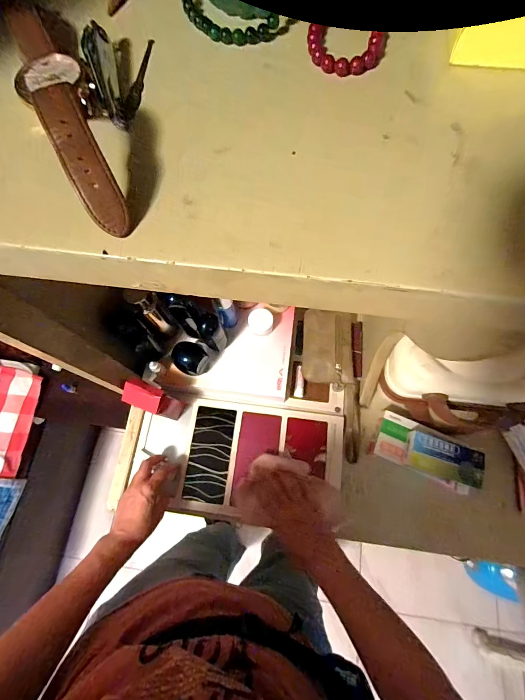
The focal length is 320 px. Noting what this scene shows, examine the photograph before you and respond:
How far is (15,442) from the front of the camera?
0.968 meters

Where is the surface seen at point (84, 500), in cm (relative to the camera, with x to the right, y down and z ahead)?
(-75.2, 63.9, 136.5)

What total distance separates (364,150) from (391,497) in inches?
25.81

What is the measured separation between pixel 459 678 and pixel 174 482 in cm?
141.2

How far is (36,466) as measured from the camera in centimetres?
114.5

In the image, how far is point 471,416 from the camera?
25.07 inches

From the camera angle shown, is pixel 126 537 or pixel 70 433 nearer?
pixel 126 537

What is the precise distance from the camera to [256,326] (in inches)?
25.37

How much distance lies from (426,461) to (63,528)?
1.412 metres

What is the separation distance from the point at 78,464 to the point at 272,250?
150.1cm

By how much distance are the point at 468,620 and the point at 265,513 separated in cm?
130.6

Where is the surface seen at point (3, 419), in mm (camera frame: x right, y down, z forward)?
(-777, 208, 965)

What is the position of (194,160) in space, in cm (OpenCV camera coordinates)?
(-3.6, -10.0, 17.0)

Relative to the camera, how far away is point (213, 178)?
0.165 m

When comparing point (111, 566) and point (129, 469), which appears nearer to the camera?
point (111, 566)

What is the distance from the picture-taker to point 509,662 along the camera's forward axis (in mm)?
1174

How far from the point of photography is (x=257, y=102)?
18.3cm

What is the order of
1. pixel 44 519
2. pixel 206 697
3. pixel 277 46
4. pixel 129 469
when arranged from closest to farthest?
pixel 277 46, pixel 206 697, pixel 129 469, pixel 44 519

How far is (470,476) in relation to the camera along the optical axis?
0.566 metres

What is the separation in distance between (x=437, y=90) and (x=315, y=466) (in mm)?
589

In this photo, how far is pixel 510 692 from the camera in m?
1.148

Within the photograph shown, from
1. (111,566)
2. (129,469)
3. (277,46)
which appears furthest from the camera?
(129,469)

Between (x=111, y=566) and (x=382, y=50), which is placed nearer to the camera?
(x=382, y=50)
